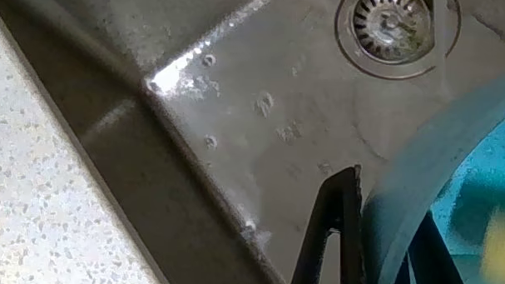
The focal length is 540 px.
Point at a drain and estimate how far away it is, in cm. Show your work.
Position in the image: (386, 4)
Opposite edges: (335, 22), (433, 22)
Apparent size = 433 - 335 = 98 px
Real size ≈ 8.6 cm
Distance = focal length · real size / apparent size = 540 · 8.6 / 98 = 47.4 cm
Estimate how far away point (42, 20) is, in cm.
36.4
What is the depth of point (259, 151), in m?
0.467
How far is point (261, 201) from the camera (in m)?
0.458
